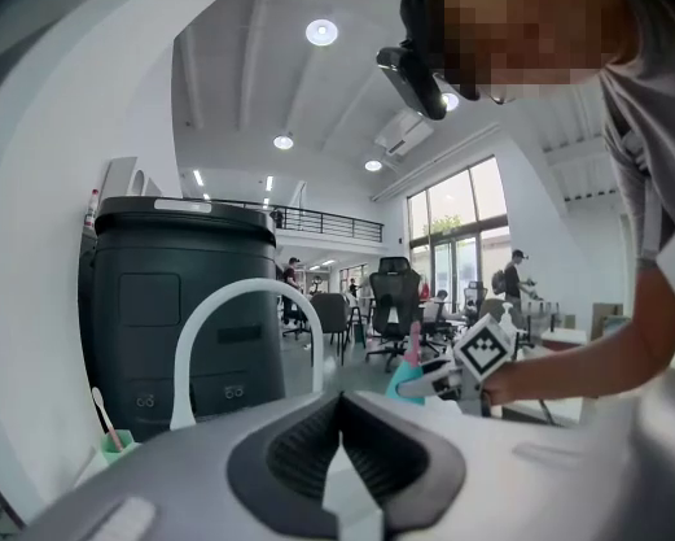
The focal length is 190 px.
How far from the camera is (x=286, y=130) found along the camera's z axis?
523.7 cm

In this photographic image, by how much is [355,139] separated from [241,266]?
22.008 feet

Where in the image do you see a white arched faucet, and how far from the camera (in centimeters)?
(184,360), 14.6 centimeters

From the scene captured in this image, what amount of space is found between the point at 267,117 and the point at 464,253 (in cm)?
696.1

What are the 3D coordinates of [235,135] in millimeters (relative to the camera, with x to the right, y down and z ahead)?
(-3202, -4395, 5248)

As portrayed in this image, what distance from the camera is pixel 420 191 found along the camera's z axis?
6250mm

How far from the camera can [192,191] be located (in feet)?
20.599

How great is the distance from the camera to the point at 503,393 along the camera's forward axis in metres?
0.208

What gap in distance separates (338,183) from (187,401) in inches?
289.86

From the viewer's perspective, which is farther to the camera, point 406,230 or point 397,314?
point 406,230

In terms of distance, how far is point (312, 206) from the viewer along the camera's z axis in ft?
21.664

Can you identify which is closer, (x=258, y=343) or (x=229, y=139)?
(x=258, y=343)

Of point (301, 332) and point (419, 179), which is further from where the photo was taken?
point (419, 179)

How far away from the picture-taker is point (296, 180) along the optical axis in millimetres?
6912

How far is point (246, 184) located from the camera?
22.116ft

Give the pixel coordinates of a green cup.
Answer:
(110,448)

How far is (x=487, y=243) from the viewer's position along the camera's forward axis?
4.408 metres

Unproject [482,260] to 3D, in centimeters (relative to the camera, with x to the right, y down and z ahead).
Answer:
(382.6, -35.6, 450.5)

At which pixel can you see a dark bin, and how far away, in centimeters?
(182, 312), 37.7 centimeters

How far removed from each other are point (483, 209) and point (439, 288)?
2596 millimetres
